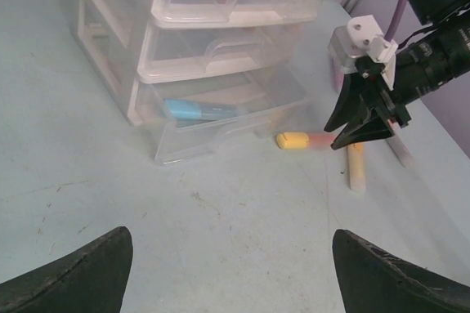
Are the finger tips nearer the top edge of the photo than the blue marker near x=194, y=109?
no
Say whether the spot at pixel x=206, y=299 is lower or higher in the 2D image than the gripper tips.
lower
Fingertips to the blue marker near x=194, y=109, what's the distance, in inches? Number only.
11.9
